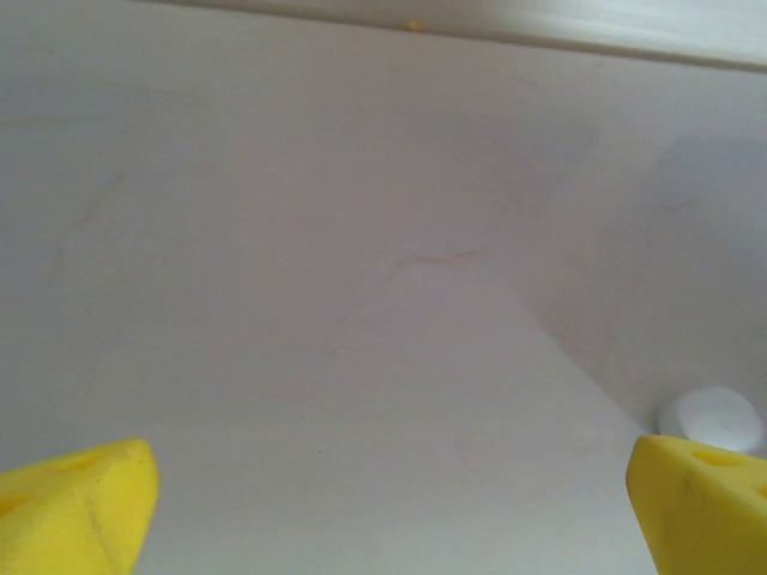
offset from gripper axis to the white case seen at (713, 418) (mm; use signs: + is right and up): [197, -123]
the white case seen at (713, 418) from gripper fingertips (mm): 278
